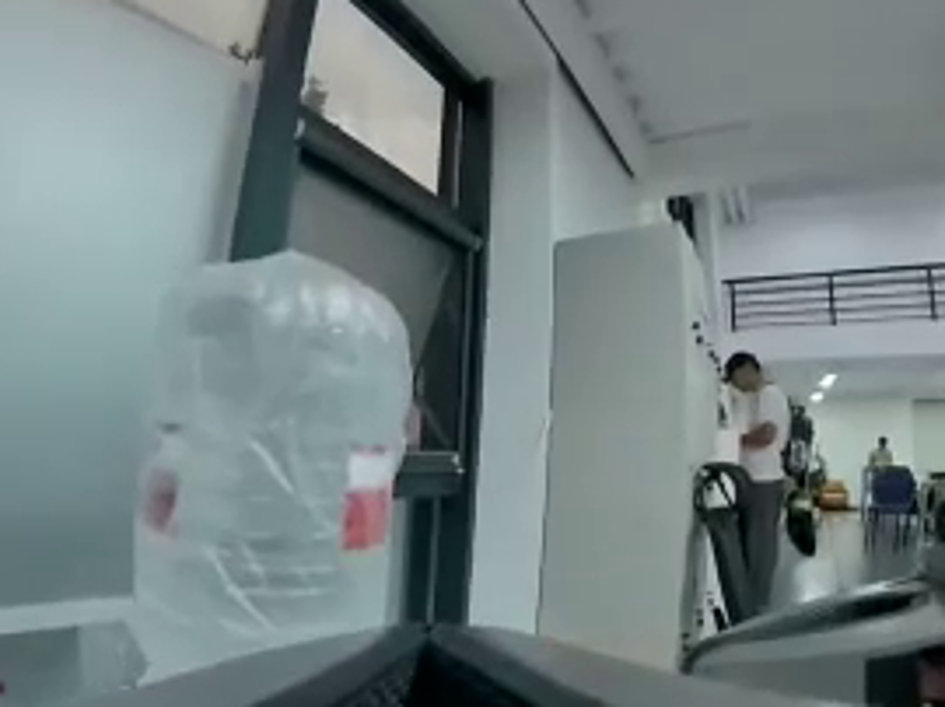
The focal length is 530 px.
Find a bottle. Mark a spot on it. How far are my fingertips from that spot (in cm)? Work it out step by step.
Where the fingertips would meet: pixel (461, 615), depth ≈ 11.0 cm
Bottle: pixel (281, 365), depth ≈ 44.0 cm
Ahead = object depth − fingertip depth = 44.0 − 11.0 = 33.0 cm
Right of the fingertips ≈ -13.0 cm
Down from the fingertips ≈ -6.0 cm
Straight-line distance = √(ahead² + right² + down²) = √(33.0² + (-13.0)² + (-6.0)²) = 36.0 cm
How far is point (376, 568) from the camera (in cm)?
49.9
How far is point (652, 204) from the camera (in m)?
3.310
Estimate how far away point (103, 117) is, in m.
0.869
